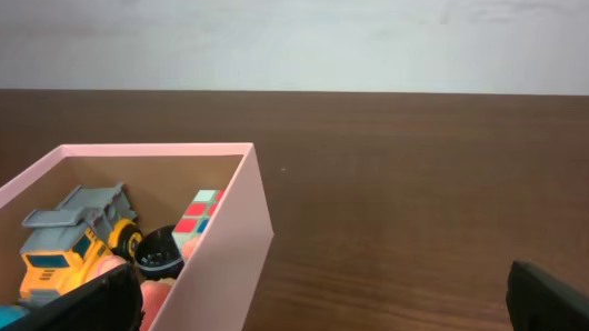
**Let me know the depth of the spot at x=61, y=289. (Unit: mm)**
around 278 mm

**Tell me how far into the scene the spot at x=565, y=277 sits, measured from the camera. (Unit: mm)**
around 272 mm

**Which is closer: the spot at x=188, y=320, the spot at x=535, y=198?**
the spot at x=188, y=320

